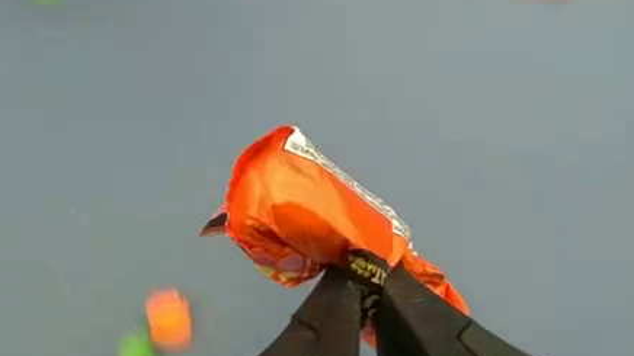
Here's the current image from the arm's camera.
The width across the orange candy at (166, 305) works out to 1.6 centimetres.
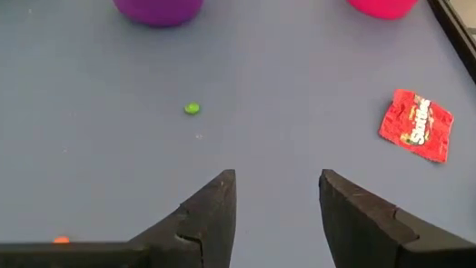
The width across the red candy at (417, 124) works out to 7.2 centimetres.
